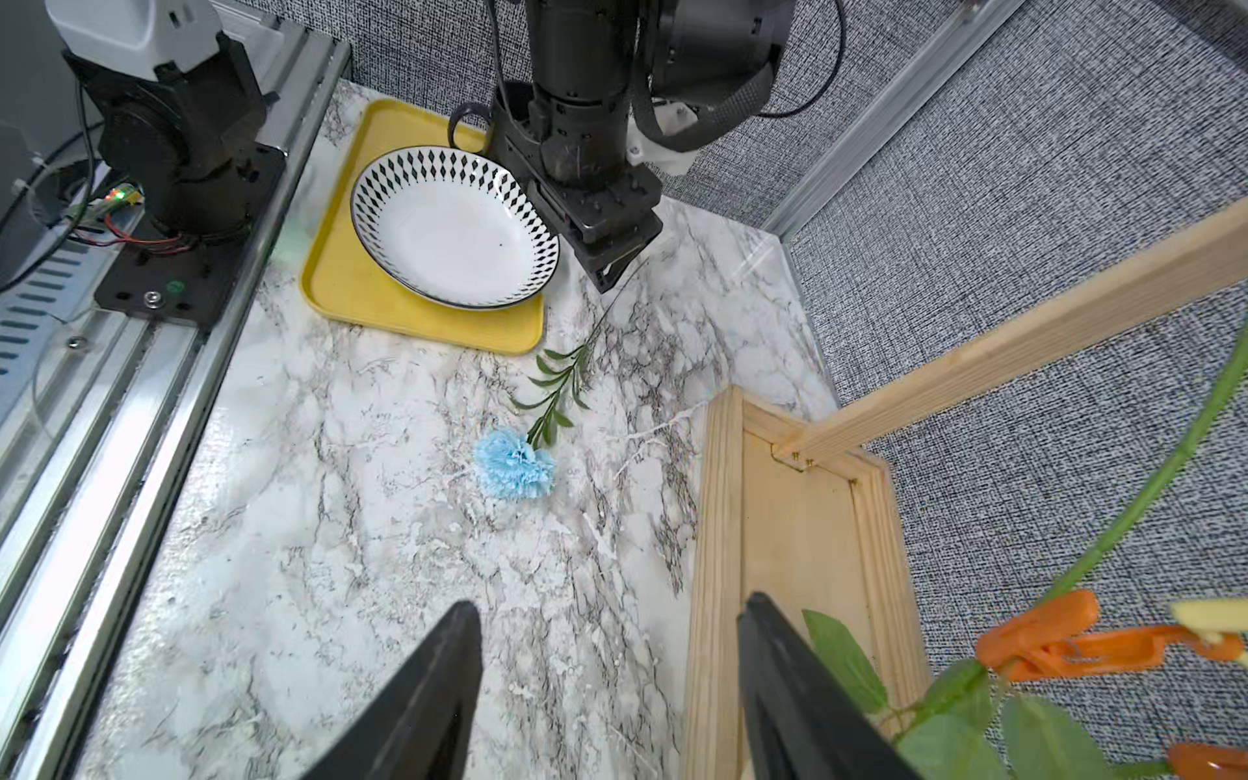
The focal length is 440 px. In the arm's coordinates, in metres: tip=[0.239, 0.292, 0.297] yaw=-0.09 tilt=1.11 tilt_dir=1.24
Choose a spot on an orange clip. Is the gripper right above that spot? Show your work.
Orange clip: at (1037, 640)
Going straight down, the gripper lands at: (436, 673)
Gap right in the image ≈ 0.194 m
Gap up in the image ≈ 0.007 m
Image right, in the arm's axes = (cos(yaw), sin(yaw)) = (cos(-0.09), sin(-0.09)) = (0.996, -0.090)
Image up, in the arm's axes = (-sin(yaw), cos(yaw)) = (0.090, 0.996)
Move = gap right · image right + gap up · image up = 0.194 · (0.996, -0.090) + 0.007 · (0.090, 0.996) = (0.194, -0.010) m
Target = tip + move = (0.239, 0.292) + (0.194, -0.010) = (0.433, 0.282) m
Length of the move = √(0.194² + (-0.010)²) = 0.194 m
Lined up (within 0.02 m)? 0.194 ≥ 0.02, so no
